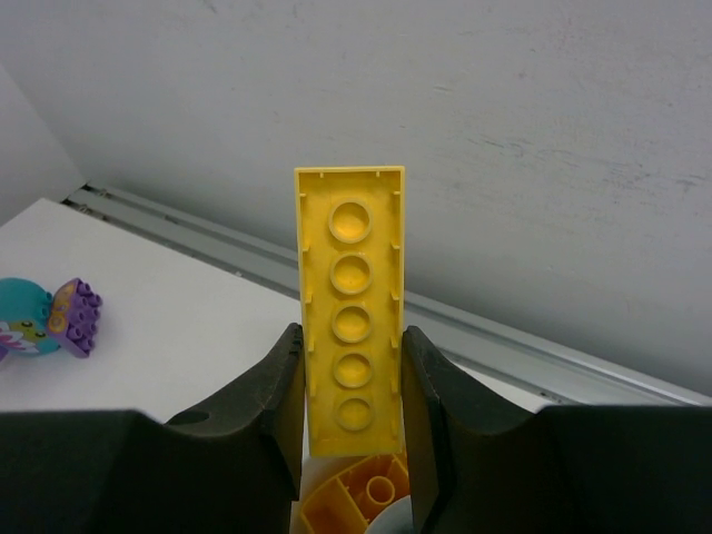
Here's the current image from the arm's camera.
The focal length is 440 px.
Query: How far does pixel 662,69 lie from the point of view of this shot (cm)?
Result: about 19.7cm
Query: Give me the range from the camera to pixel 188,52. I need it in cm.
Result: about 34.1cm
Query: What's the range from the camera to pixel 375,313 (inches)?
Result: about 5.5in
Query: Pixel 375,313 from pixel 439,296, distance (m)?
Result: about 0.259m
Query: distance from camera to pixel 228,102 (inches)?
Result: about 14.1in
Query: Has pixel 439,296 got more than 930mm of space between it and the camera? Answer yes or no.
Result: no
